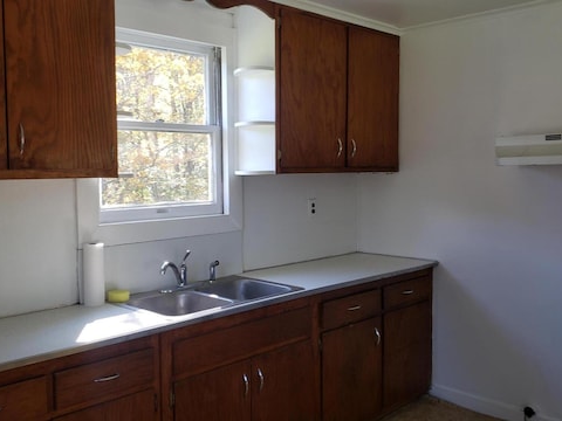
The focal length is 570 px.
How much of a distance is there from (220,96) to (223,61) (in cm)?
18

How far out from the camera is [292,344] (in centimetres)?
265

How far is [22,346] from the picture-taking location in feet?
6.08

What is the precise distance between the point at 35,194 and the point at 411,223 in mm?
2269

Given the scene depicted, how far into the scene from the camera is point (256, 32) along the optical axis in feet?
9.82

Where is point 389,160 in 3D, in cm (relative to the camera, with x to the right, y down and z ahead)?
(68, -31, 359)

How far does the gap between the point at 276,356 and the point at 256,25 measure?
168 centimetres

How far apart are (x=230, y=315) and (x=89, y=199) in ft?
2.63

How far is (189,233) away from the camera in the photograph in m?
2.90

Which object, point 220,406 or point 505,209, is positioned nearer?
point 220,406

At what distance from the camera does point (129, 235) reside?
8.66 feet

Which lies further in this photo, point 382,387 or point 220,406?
point 382,387

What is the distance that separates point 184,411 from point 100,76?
4.35 ft

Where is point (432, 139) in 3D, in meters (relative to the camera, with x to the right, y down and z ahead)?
(0.93, -0.43, 3.53)

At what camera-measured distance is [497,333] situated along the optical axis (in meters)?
3.32

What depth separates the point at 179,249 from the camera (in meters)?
2.86

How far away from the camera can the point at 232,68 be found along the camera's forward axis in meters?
3.05

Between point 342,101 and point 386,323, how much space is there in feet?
4.17

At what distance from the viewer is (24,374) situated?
1.75 m

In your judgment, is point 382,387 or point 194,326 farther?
point 382,387

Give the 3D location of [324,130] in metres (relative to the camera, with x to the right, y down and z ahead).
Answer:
(0.24, -0.44, 3.16)
